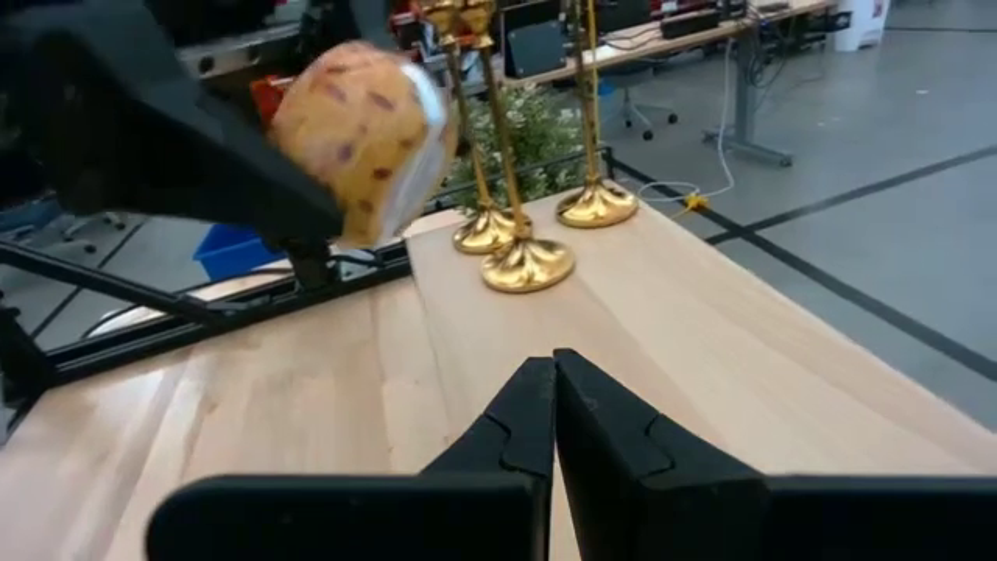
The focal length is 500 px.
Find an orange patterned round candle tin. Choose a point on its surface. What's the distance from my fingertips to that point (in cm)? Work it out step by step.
Where the fingertips would meet: pixel (549, 367), depth ≈ 10.9 cm
Orange patterned round candle tin: pixel (362, 139), depth ≈ 13.6 cm
Forward = object depth - fingertip depth = 13.6 - 10.9 = 2.7 cm
Right of the fingertips ≈ -4.8 cm
Down from the fingertips ≈ -5.7 cm
Distance = √(forward² + right² + down²) = √(2.7² + (-4.8)² + (-5.7)²) = 7.9 cm
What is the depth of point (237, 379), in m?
0.573
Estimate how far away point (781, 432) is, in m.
0.210
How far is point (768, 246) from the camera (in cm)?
215.1
